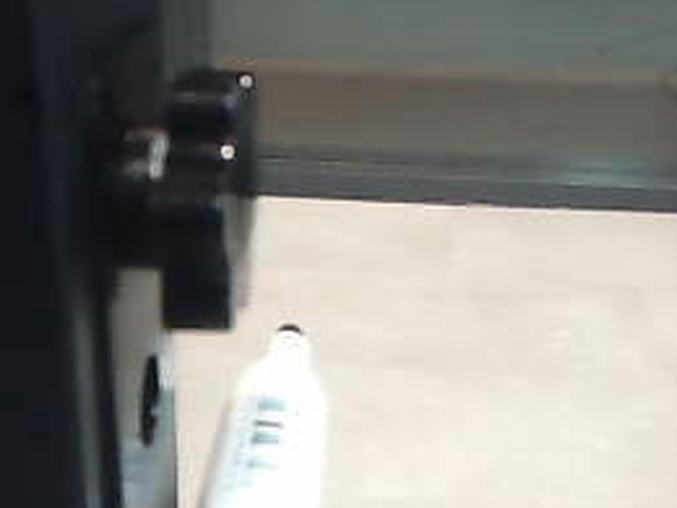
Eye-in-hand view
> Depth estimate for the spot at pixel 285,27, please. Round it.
Roughly 7 ft from the viewpoint.
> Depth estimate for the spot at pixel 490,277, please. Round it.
Roughly 7 ft from the viewpoint.
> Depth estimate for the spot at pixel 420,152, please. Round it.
Roughly 7 ft from the viewpoint.
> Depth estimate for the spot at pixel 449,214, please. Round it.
Roughly 7 ft from the viewpoint.
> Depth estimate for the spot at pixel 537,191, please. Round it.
Roughly 7 ft from the viewpoint.
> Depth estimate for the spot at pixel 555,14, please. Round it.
Roughly 7 ft from the viewpoint.
